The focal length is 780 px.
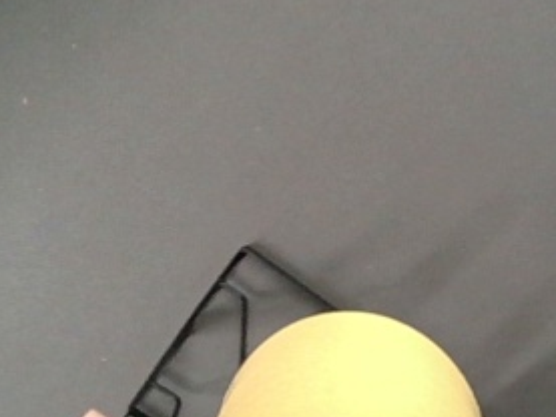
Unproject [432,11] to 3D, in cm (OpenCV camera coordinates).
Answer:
(9.1, -11.5, 45.8)

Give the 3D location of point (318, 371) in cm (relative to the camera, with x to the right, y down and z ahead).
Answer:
(0.8, 3.4, 16.0)

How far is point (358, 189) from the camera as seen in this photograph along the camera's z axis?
1.552 ft

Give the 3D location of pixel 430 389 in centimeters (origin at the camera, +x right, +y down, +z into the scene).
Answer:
(3.2, 3.8, 15.8)

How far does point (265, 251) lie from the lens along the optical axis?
1.581 feet

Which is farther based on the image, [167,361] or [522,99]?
[167,361]

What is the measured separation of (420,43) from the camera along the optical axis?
1.512ft

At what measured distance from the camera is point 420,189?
1.543ft

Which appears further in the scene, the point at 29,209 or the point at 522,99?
the point at 29,209

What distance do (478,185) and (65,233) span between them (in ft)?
0.83

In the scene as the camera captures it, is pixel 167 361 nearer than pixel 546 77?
No

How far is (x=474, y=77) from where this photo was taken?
461 mm

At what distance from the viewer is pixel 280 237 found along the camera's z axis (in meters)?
0.48

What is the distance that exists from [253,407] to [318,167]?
0.32m

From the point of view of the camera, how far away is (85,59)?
477 millimetres

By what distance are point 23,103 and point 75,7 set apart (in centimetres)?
6.4

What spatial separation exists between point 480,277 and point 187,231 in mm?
183

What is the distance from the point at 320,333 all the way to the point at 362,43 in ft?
1.03

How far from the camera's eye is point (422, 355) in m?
0.17

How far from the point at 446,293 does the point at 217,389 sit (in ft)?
0.52

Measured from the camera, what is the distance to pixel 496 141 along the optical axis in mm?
464
